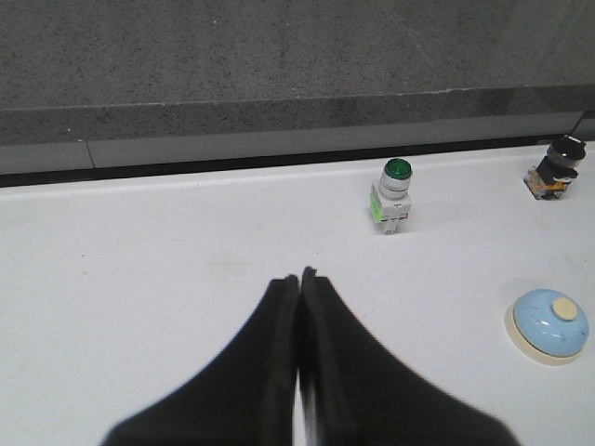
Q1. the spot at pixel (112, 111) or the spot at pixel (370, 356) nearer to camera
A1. The spot at pixel (370, 356)

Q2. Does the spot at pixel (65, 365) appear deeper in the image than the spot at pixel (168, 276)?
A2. No

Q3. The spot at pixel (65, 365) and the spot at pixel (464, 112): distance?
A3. 0.455 m

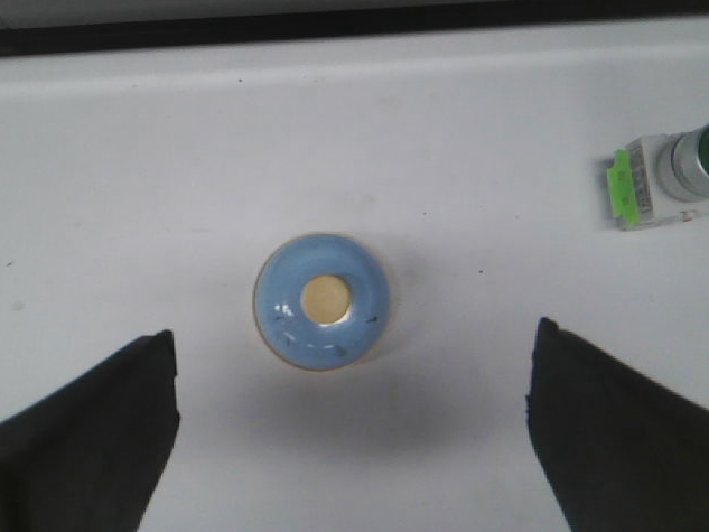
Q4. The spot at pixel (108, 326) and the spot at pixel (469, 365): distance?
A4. 0.170 m

